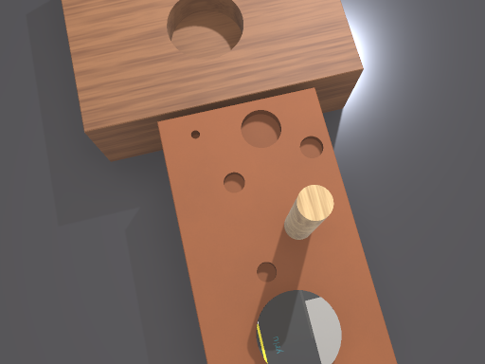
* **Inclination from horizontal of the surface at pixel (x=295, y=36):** 0 deg
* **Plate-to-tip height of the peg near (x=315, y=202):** 3 in
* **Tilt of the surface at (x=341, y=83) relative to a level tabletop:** 90 deg
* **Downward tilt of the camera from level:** 76 deg
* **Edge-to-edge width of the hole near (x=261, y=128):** 1 in
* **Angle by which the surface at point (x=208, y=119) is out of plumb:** 90 deg
